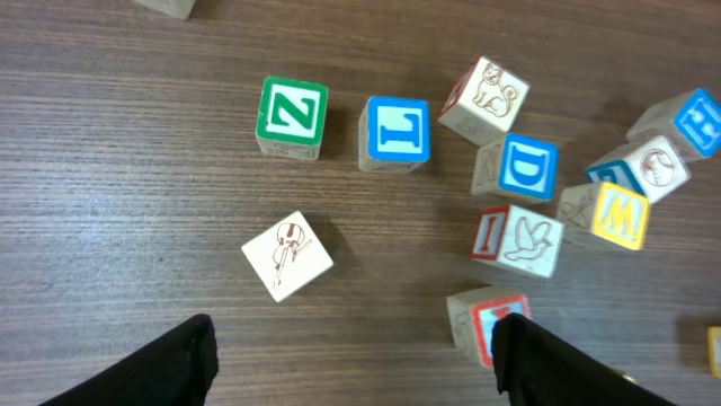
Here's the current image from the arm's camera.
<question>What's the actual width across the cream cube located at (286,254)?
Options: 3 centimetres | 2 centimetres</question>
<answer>3 centimetres</answer>
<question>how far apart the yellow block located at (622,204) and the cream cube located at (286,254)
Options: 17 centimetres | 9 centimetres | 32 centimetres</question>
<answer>17 centimetres</answer>
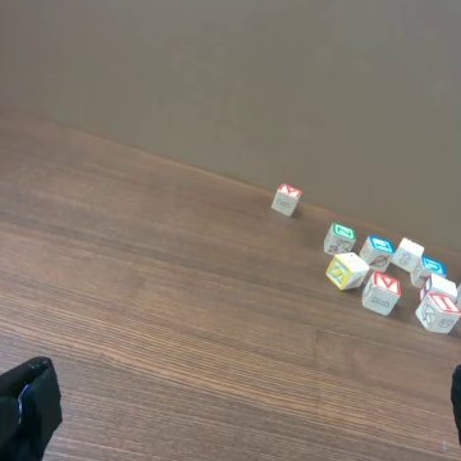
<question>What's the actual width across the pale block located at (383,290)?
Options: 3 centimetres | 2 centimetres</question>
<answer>3 centimetres</answer>
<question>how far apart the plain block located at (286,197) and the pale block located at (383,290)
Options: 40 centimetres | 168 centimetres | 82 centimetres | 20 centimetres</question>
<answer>20 centimetres</answer>
